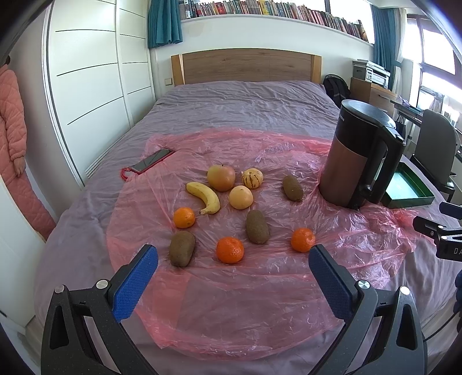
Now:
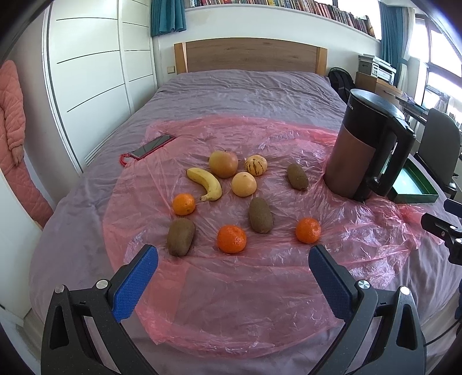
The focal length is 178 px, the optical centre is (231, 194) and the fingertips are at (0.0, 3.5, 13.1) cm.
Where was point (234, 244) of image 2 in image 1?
[232, 254]
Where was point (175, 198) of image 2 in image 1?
[175, 211]
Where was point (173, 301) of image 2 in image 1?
[175, 308]
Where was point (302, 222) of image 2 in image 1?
[297, 232]
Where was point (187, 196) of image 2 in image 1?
[187, 210]
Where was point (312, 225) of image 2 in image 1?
[306, 234]
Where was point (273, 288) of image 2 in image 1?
[269, 295]
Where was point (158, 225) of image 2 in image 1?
[160, 237]
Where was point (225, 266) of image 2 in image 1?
[224, 275]
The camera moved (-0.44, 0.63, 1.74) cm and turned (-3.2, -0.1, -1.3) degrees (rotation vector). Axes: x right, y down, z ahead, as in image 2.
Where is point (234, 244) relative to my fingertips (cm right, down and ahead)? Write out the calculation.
Same point in image 1: (232, 254)
Lens distortion: small
With the camera's turn undone = (232, 254) rotated by (3.2, 0.1, 1.3) degrees = (231, 243)
Parallax in x = 231 - 234 = -3 px, too small to triangulate
Depth ≈ 26.2 cm
Right of the camera ≈ 0.5 cm
Down from the camera ≈ 7.5 cm
Offset = (right, down, depth) - fingertips = (0.5, 7.5, 26.2) - (0.0, 3.5, 13.1) = (0.5, 4.0, 13.1) cm
Is that point where the fingertips would close? no
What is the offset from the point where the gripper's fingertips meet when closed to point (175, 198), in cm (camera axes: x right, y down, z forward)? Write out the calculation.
Same point in image 1: (175, 211)
Lens distortion: small
With the camera's turn undone = (175, 211) rotated by (3.2, 0.1, 1.3) degrees = (175, 200)
Parallax in y = 200 - 198 = 2 px, too small to triangulate
Depth ≈ 32.6 cm
Right of the camera ≈ -10.7 cm
Down from the camera ≈ 0.6 cm
Offset = (right, down, depth) - fingertips = (-10.7, 0.6, 32.6) - (0.0, 3.5, 13.1) = (-10.7, -2.9, 19.5) cm
Is that point where the fingertips would close? no
